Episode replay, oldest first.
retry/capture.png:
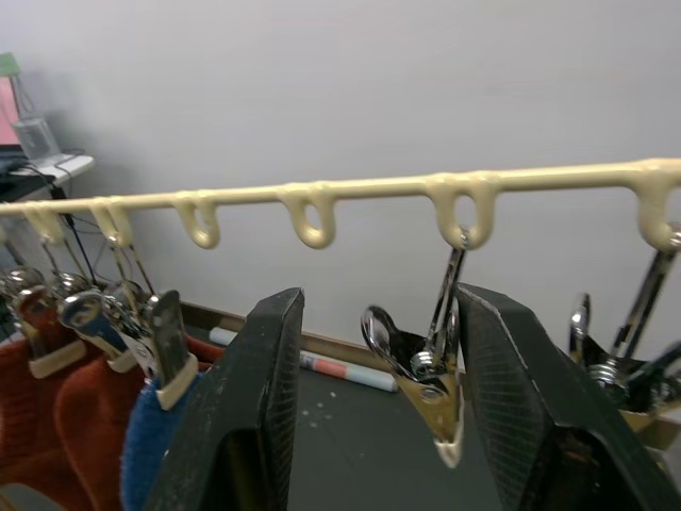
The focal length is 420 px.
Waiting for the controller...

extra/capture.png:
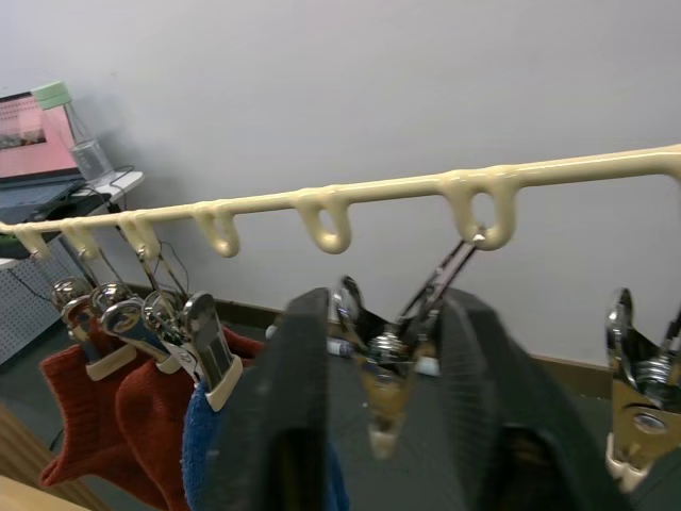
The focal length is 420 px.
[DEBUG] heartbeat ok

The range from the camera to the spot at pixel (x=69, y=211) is 0.919 meters.
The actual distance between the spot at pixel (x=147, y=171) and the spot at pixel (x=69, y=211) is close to 0.264 meters.
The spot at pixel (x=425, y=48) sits 0.716 meters from the camera.
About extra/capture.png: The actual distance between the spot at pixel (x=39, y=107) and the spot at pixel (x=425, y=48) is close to 0.966 meters.
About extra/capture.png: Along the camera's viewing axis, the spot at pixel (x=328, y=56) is 0.783 meters out.
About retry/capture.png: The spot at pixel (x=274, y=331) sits 0.078 meters from the camera.
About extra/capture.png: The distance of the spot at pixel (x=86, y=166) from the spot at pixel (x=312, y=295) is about 1.128 meters.
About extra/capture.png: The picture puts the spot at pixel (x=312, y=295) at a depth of 0.097 meters.
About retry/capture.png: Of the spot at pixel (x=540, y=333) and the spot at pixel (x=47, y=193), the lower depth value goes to the spot at pixel (x=540, y=333).
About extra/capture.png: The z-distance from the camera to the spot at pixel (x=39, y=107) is 1.042 meters.
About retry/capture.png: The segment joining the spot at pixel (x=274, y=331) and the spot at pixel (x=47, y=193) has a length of 1.021 meters.
